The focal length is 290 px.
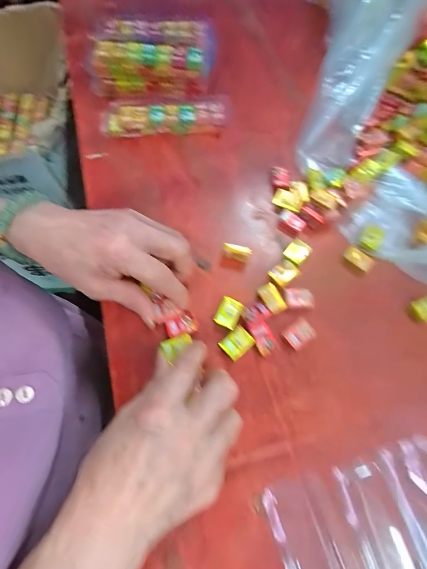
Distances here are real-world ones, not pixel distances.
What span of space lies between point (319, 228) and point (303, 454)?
0.671 feet

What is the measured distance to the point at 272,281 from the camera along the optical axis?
272 mm

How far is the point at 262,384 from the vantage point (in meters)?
0.240

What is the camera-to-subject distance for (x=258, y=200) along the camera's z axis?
0.315 meters

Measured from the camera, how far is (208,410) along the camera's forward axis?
0.188 metres

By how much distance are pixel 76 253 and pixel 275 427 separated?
8.06 inches

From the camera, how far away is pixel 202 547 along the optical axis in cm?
19.7

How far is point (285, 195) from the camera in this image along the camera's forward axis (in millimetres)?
307

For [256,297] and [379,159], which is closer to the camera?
[256,297]

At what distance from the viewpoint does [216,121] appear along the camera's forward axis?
0.343 metres

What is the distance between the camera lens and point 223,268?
0.283 metres

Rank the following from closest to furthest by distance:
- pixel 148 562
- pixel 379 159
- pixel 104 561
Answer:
pixel 104 561 < pixel 148 562 < pixel 379 159

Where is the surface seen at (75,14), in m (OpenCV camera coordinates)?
(-0.182, -0.356, 0.396)

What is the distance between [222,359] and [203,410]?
6.2cm

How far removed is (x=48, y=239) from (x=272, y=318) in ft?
0.621

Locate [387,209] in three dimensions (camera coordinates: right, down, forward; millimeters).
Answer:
(181, -78, 302)

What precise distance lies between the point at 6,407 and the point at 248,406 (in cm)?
18.3

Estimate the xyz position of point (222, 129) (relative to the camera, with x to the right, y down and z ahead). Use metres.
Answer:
(0.010, -0.183, 0.348)

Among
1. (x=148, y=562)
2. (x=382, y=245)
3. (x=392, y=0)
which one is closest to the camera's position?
(x=148, y=562)

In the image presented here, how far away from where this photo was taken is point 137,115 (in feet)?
1.105

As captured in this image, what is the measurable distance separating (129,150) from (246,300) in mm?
224

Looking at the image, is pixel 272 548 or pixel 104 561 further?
pixel 272 548
